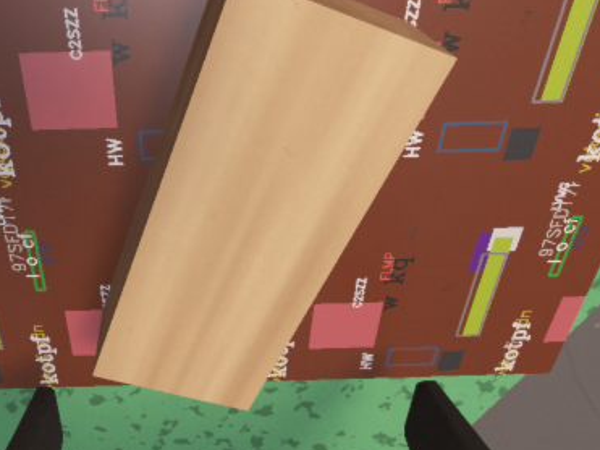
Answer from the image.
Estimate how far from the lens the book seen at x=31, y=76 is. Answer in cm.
9.3cm
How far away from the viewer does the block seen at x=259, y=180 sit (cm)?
8.9cm
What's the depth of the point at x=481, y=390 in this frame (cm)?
16.7cm
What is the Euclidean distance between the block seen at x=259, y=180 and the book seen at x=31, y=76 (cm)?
4.2cm
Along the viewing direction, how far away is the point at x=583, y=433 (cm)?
18.4cm
